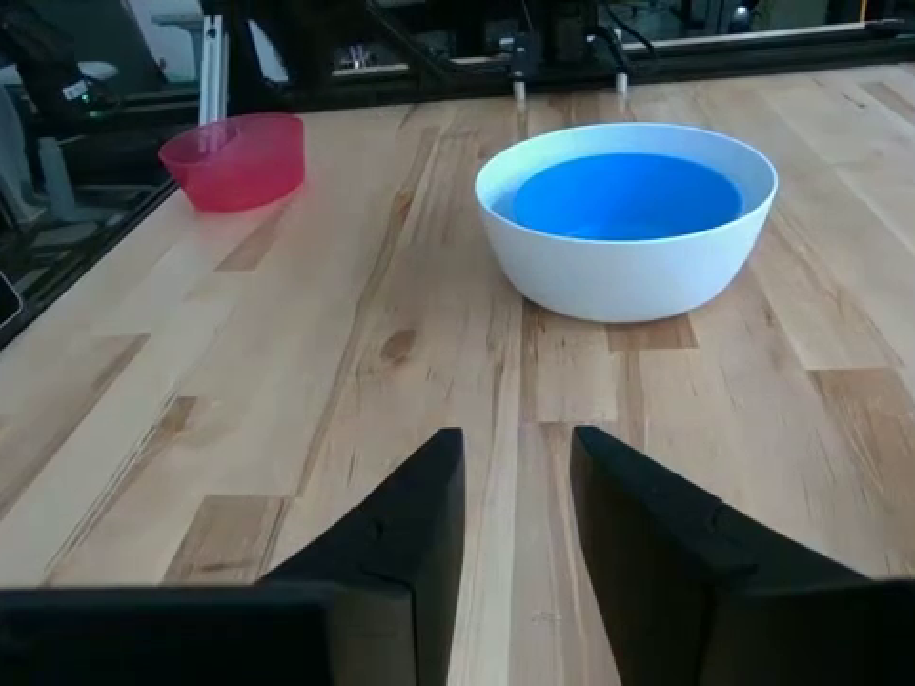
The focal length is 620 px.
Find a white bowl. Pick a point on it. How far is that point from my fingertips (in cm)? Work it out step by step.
Where the fingertips would meet: at (524, 449), depth ≈ 10.9 cm
White bowl: at (597, 279), depth ≈ 29.9 cm
Ahead = object depth - fingertip depth = 29.9 - 10.9 = 19.0 cm
Right of the fingertips ≈ 5.4 cm
Down from the fingertips ≈ -5.0 cm
Distance = √(ahead² + right² + down²) = √(19.0² + 5.4² + (-5.0)²) = 20.4 cm
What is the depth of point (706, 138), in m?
0.367
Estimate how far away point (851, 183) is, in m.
0.431
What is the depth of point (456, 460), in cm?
9.1
